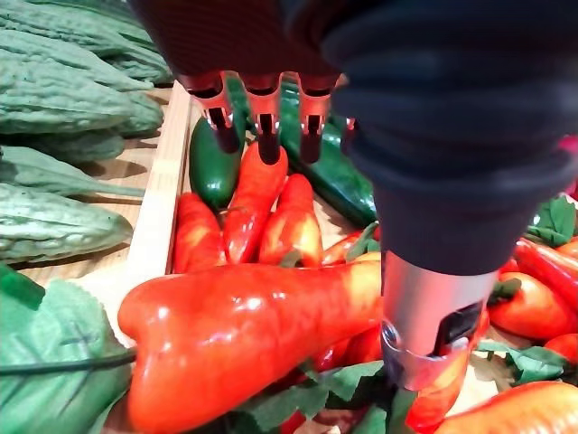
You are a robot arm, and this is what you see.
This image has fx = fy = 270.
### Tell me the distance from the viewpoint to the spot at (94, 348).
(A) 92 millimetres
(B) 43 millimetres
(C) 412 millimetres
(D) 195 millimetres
A

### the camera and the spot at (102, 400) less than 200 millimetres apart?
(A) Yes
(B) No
A

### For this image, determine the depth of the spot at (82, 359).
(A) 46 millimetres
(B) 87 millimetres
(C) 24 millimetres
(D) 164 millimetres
B

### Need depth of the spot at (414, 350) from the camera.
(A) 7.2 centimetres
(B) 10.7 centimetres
A

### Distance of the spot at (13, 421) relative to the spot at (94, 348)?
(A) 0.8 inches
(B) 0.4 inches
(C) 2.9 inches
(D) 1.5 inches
D

